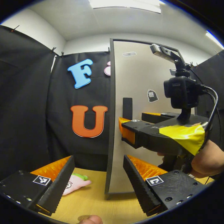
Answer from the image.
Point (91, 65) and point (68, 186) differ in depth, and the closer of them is point (68, 186).
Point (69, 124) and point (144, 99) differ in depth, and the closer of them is point (144, 99).
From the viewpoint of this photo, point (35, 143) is 58.8cm away.
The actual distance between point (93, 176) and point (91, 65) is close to 109.2cm.
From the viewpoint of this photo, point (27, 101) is 55.8cm away.
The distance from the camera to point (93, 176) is 60.0cm.
